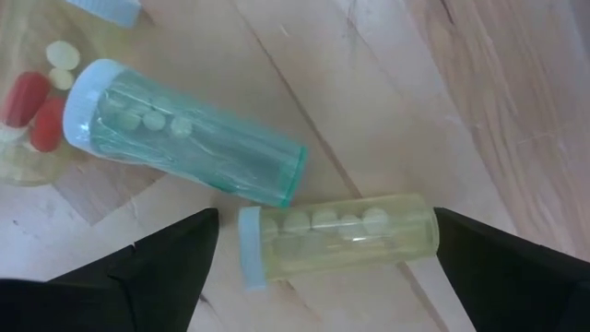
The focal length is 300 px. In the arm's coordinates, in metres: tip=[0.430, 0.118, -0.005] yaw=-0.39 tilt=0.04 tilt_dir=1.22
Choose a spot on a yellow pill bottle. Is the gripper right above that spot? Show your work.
Yellow pill bottle: pixel (336, 234)
Where the gripper would land: (324, 218)
Error right in the image ≈ 0.004 m
Error up in the image ≈ -0.003 m
Image right, in the arm's axes = (cos(yaw), sin(yaw)) = (cos(-0.39), sin(-0.39)) = (0.925, -0.380)
Image up, in the arm's axes = (-sin(yaw), cos(yaw)) = (0.380, 0.925)
Move = error right × image right + error up × image up = 0.004 × (0.925, -0.380) + (-0.003) × (0.380, 0.925) = (0.003, -0.004) m
Target = tip + move = (0.430, 0.118) + (0.003, -0.004) = (0.433, 0.114) m
Distance to move = √(0.003² + (-0.004)²) = 0.005 m
Lined up (within 0.02 m)? 0.005 < 0.02, so yes
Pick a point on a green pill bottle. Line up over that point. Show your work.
Green pill bottle: pixel (184, 134)
Where the gripper would land: (324, 218)
Error right in the image ≈ -0.043 m
Error up in the image ≈ 0.034 m
Image right, in the arm's axes = (cos(yaw), sin(yaw)) = (cos(-0.39), sin(-0.39)) = (0.925, -0.380)
Image up, in the arm's axes = (-sin(yaw), cos(yaw)) = (0.380, 0.925)
Move = error right × image right + error up × image up = -0.043 × (0.925, -0.380) + 0.034 × (0.380, 0.925) = (-0.027, 0.048) m
Target = tip + move = (0.430, 0.118) + (-0.027, 0.048) = (0.403, 0.166) m
Distance to move = √((-0.027)² + 0.048²) = 0.055 m
Lined up before moving (within 0.02 m)? 0.055 ≥ 0.02, so no
